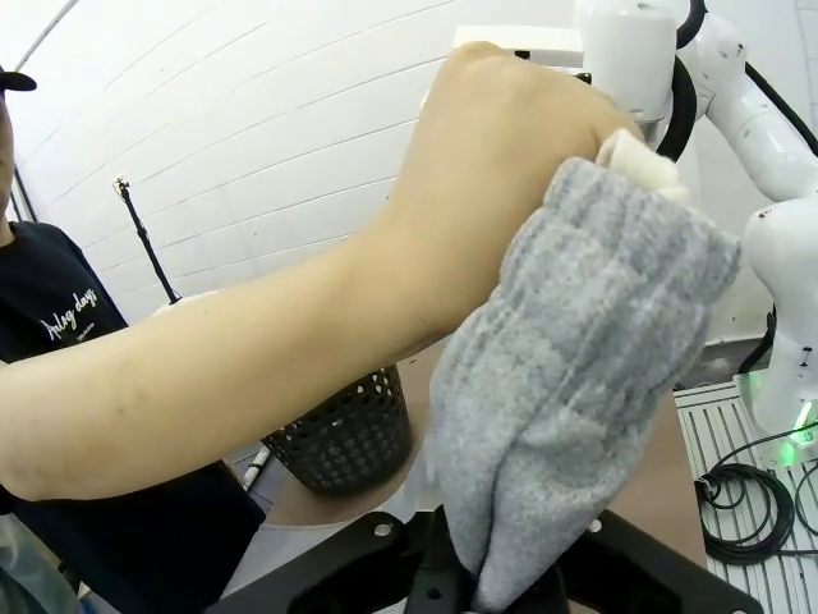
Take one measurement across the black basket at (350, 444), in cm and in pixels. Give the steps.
Actual size ≈ 17.9 cm
Opposite edges: (297, 476), (405, 408)
Size in the image = √((405 - 297)² + (476 - 408)²) = 128 px
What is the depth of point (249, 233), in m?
2.14
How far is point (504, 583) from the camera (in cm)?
7.4
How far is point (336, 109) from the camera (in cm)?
176.2
